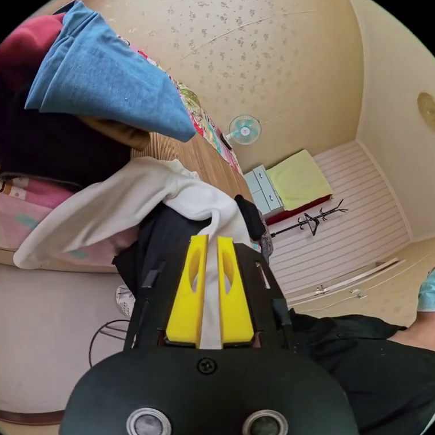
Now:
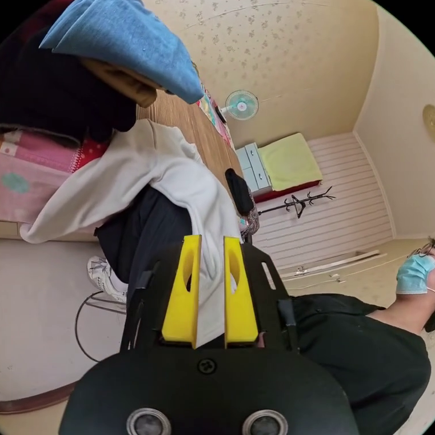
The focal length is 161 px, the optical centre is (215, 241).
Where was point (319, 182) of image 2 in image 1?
[330, 196]
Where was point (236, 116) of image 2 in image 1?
[241, 141]
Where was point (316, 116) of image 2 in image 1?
[319, 131]
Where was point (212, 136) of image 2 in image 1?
[218, 165]
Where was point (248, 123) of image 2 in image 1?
[253, 146]
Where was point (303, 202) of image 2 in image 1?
[316, 218]
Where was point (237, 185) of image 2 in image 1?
[247, 210]
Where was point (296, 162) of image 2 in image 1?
[305, 179]
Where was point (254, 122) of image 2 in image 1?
[259, 144]
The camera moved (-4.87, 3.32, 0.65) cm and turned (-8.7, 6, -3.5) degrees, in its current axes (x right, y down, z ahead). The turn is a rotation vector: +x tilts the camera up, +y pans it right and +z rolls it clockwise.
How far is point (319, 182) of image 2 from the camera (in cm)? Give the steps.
In image 1: (330, 196)
Lens distortion: too large to triangulate
Estimated depth ~ 383.2 cm
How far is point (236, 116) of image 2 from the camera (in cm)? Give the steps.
In image 1: (241, 141)
Lens distortion: too large to triangulate
Estimated depth ~ 244.4 cm
